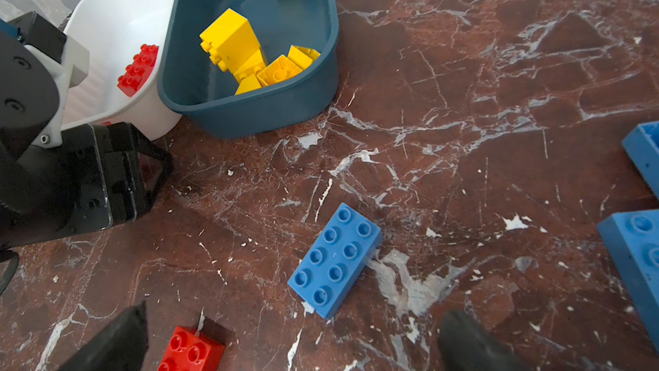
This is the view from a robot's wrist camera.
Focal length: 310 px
From the camera's perspective, does the blue lego at x=334, y=261 sit right or left of the hand?

right

would the gripper's fingertips end up short of the blue lego at x=334, y=261 after going 4cm forward? (Y/N)

Y.

